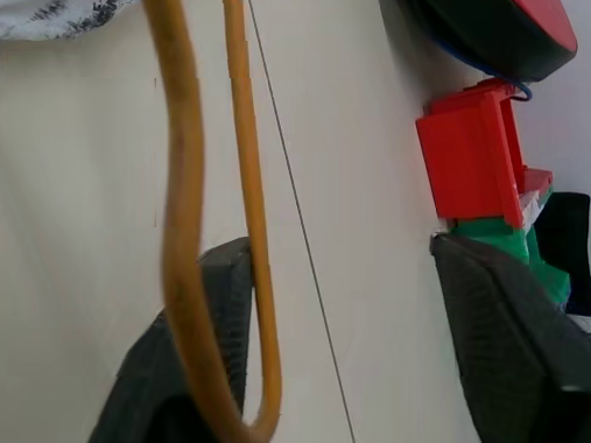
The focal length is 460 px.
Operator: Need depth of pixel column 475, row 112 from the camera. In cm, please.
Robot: approx. 39.4 cm
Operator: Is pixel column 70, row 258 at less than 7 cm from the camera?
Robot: nope
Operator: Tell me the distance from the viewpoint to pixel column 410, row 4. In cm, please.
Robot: approx. 38.2 cm
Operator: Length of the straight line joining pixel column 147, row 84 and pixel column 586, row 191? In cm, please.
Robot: approx. 54.6 cm
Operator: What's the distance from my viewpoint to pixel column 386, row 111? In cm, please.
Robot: approx. 38.4 cm
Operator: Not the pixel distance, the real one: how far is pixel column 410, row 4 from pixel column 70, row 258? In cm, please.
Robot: approx. 34.1 cm
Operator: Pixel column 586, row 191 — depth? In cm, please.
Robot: approx. 54.9 cm
